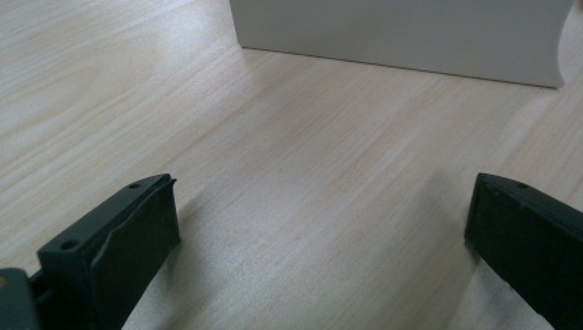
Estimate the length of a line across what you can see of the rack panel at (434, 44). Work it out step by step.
True span ≈ 12.6 cm
Endpoints: (241, 44), (558, 44)
Span in pixels = 558 - 241 = 317 px
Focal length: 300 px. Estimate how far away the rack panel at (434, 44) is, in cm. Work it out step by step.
Distance from the camera = focal length · true span / span in pixels = 300 · 12.6 / 317 = 11.9 cm
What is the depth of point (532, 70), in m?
0.121
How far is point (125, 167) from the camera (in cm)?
11.0
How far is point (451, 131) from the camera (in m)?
0.118
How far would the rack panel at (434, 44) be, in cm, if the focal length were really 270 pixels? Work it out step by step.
Distance from the camera = focal length · true span / span in pixels = 270 · 12.6 / 317 = 10.7 cm
